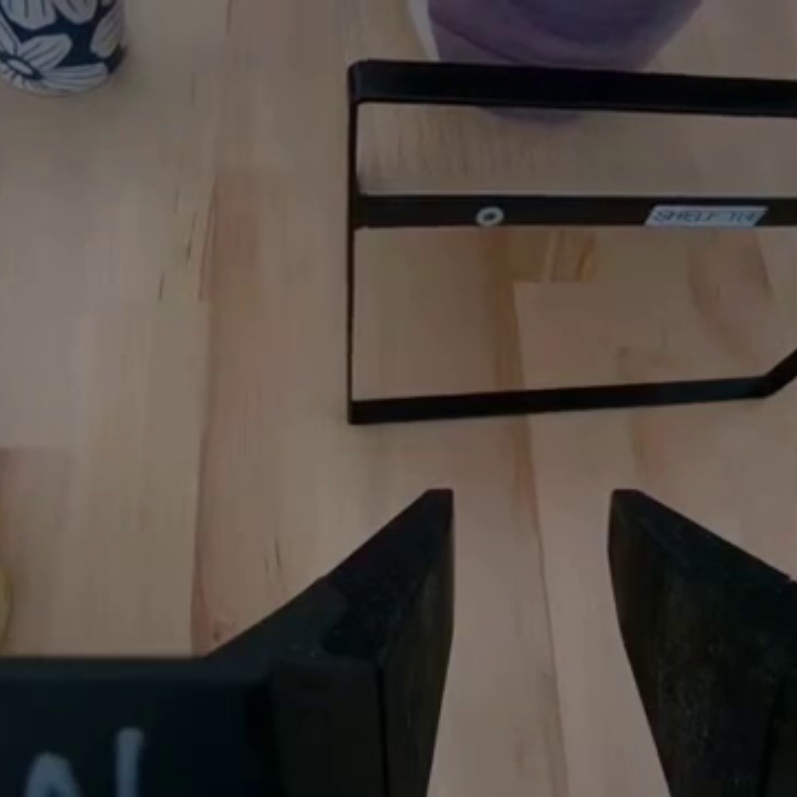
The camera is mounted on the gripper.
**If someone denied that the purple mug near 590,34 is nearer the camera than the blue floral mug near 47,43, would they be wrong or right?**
Wrong.

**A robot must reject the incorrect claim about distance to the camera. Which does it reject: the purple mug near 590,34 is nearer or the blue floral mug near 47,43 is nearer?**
The blue floral mug is nearer.

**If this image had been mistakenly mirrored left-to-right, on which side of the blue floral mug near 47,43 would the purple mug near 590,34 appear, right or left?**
Left.

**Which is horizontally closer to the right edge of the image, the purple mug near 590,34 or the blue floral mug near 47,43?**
The purple mug.

